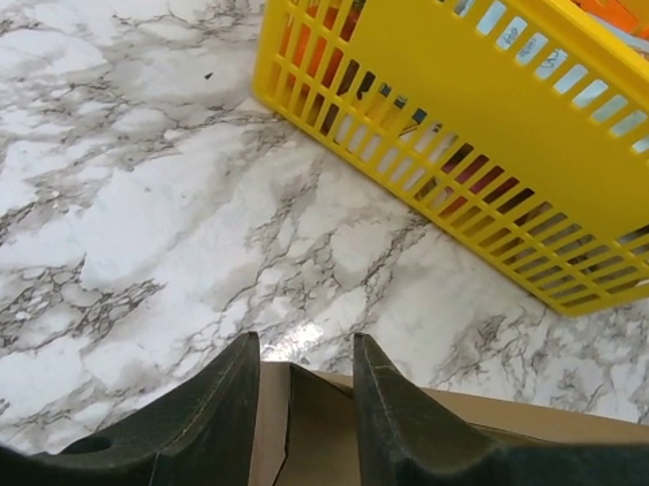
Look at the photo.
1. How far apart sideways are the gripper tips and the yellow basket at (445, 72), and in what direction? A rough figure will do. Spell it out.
right eighty-eight millimetres
